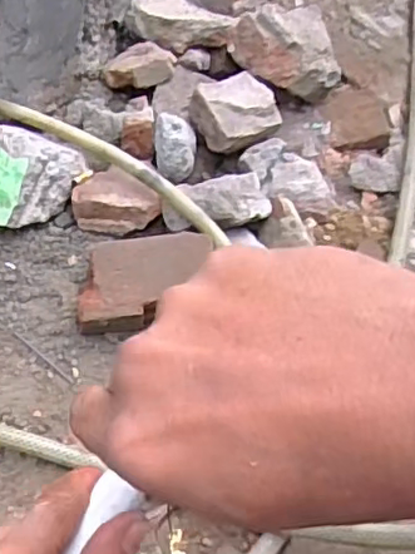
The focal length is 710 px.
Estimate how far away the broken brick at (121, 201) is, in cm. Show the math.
Edges: (70, 201), (160, 201)
True span ≈ 11.7 cm
Span in pixels = 160 - 70 = 90 px
Distance from the camera = focal length · true span / span in pixels = 710 · 11.7 / 90 = 92.3 cm
